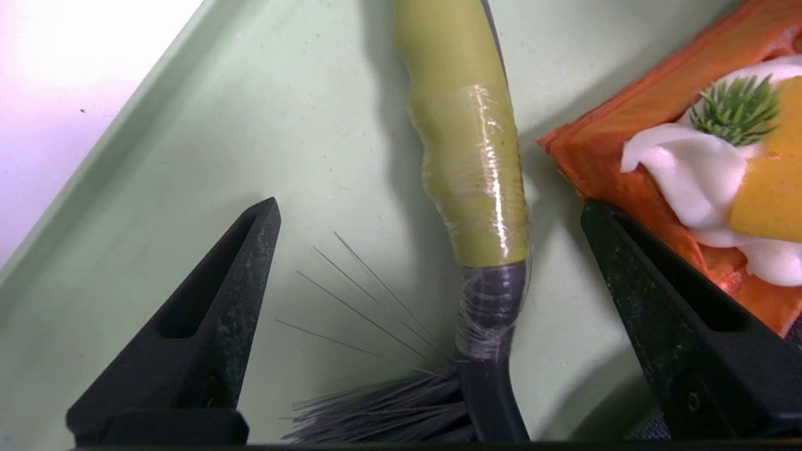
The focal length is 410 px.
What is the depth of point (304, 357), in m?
0.15
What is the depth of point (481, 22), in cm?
11.1
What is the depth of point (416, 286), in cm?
14.4
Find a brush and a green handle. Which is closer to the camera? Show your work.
Brush: at (349, 417), depth ≈ 14.5 cm
Green handle: at (460, 105), depth ≈ 11.0 cm
Comparison: 11.0 < 14.5
Answer: green handle
